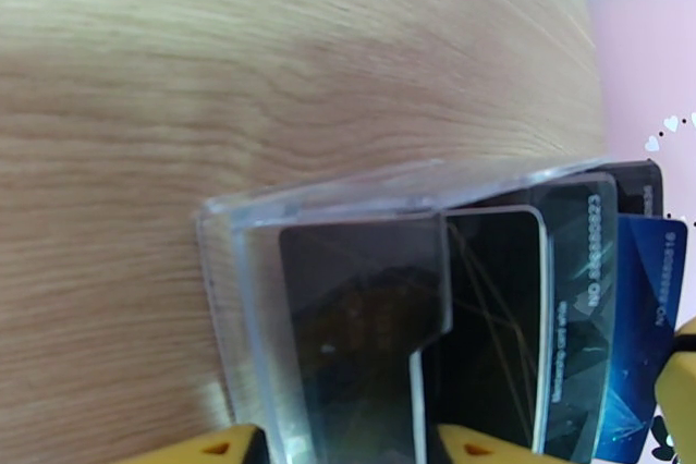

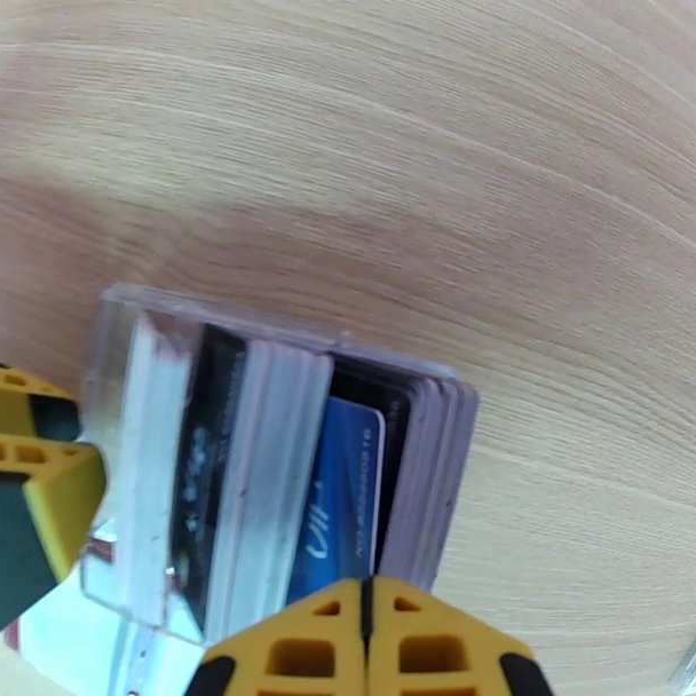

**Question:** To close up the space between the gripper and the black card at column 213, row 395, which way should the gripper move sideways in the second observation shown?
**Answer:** left

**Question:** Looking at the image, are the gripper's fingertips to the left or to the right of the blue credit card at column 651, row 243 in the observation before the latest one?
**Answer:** left

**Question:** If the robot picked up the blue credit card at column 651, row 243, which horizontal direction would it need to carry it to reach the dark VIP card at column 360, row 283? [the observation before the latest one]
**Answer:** left

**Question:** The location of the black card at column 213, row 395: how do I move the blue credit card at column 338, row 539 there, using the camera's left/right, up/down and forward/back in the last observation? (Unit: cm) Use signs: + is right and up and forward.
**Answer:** (-3.1, +3.4, +0.5)

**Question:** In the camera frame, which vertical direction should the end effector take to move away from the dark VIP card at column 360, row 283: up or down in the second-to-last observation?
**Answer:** down

